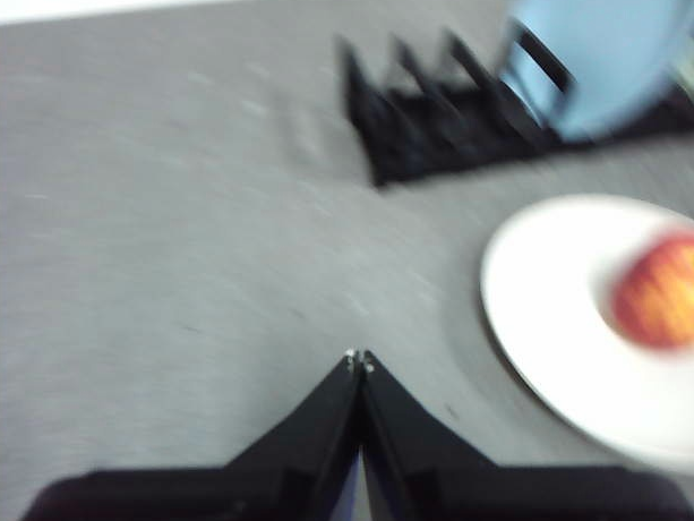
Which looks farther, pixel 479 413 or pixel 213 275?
pixel 213 275

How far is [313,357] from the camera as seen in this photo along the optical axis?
34.5 centimetres

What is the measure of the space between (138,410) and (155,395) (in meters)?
0.013

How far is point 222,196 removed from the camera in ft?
1.476

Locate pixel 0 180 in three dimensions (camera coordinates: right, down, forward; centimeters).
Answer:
(-30.9, -7.1, 46.8)

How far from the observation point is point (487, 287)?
0.355 meters

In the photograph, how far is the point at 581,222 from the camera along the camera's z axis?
0.406 meters

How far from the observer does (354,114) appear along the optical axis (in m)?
0.490

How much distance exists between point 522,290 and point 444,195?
0.387ft

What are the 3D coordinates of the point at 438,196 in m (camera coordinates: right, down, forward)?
(0.080, -0.056, 0.445)

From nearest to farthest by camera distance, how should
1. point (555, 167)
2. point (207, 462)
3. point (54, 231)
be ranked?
point (207, 462) → point (54, 231) → point (555, 167)

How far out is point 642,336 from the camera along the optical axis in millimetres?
329

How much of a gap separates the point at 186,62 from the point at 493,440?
0.522m

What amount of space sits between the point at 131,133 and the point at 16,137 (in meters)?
0.111

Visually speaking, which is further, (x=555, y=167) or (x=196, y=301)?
(x=555, y=167)

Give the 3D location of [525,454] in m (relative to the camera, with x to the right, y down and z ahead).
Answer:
(0.105, 0.114, 0.301)

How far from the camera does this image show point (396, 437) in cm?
8.7

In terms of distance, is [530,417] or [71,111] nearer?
[530,417]

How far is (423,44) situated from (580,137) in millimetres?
244

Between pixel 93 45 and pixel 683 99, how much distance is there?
653 millimetres

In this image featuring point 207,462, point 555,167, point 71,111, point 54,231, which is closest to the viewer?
point 207,462

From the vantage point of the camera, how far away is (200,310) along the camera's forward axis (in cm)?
37.1

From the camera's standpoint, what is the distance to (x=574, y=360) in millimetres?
334
